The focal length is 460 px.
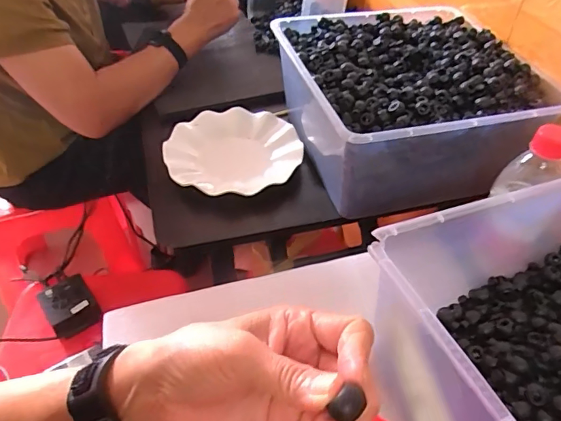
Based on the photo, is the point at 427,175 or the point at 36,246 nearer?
the point at 427,175

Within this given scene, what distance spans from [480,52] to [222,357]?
20.59 inches

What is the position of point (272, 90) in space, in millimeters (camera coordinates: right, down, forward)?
(-12, -197, 764)

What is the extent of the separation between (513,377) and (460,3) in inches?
22.52

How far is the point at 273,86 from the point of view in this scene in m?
0.77

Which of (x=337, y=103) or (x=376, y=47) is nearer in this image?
(x=337, y=103)

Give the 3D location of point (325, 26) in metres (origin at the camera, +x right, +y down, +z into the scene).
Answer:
(0.064, -0.260, 0.654)

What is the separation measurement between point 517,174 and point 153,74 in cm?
52.9

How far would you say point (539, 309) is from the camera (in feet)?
1.35

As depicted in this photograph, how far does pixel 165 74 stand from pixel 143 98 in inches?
2.02

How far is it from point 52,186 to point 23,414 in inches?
25.60

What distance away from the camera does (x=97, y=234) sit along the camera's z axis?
1.05 meters

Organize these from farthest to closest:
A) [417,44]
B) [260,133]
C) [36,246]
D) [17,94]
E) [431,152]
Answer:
[36,246]
[17,94]
[260,133]
[417,44]
[431,152]

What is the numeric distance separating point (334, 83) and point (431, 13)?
258 millimetres

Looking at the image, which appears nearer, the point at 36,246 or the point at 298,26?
the point at 298,26

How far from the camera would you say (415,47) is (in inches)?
24.35

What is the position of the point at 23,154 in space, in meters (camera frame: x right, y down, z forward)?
(-0.452, -0.098, 0.838)

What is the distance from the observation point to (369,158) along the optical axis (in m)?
0.49

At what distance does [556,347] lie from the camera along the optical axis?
36.3 cm

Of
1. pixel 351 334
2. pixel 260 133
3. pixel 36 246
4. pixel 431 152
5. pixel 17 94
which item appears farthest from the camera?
pixel 36 246

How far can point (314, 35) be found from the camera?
63.8 cm

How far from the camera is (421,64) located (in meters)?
0.60

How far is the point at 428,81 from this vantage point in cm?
55.5
